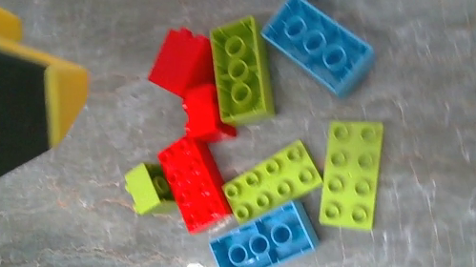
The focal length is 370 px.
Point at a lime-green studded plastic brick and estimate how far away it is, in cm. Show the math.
Position in the image: (354, 142)
Edge pixels: (345, 226), (357, 122)
Span in pixels = √((357 - 345)² + (226 - 122)²) = 105 px
Actual span ≈ 6.3 cm
Distance from the camera = focal length × actual span / span in pixels = 370 × 6.3 / 105 = 22.2 cm
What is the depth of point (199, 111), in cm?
24.2
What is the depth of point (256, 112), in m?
0.234
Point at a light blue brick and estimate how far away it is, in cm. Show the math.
Position in the image: (337, 57)
Edge pixels: (278, 11), (362, 77)
Span in pixels = √((362 - 278)² + (77 - 11)²) = 107 px
Actual span ≈ 6.7 cm
Distance from the camera = focal length × actual span / span in pixels = 370 × 6.7 / 107 = 23.2 cm
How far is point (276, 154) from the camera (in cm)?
24.3
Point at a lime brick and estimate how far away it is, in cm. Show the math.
Position in the image: (238, 42)
Edge pixels: (214, 74), (267, 67)
Span in pixels = √((267 - 214)² + (74 - 67)²) = 53 px
Actual span ≈ 3.5 cm
Distance from the camera = focal length × actual span / span in pixels = 370 × 3.5 / 53 = 24.4 cm
